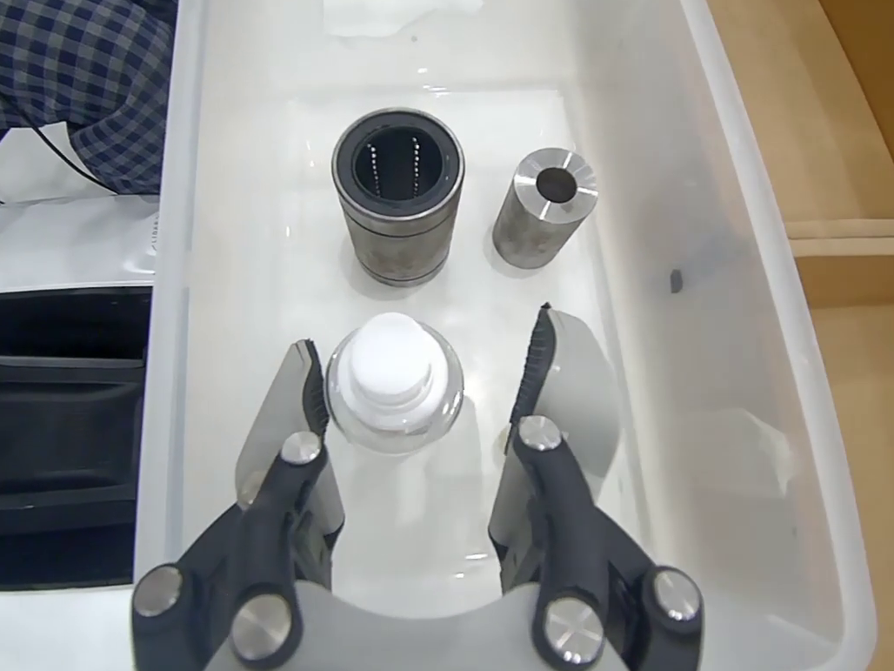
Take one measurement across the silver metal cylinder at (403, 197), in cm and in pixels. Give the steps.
Real size: about 4.5 cm
Edge pixels: (339, 197), (459, 197)
Size in pixels = 459 - 339 = 120 px
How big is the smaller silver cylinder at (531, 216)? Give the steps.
Real size: about 6.0 cm
Edge pixels: (500, 255), (580, 157)
Size in pixels = sqrt((580 - 500)^2 + (255 - 157)^2) = 127 px
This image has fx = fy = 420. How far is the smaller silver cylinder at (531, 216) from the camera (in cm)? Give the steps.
Distance = focal length * real size / size in pixels = 420 * 6.0 / 127 = 19.8 cm
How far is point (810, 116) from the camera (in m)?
0.25
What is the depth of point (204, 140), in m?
0.14
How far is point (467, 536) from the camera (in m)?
0.20
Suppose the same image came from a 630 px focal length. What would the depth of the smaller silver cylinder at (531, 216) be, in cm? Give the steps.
Distance = focal length * real size / size in pixels = 630 * 6.0 / 127 = 29.8 cm
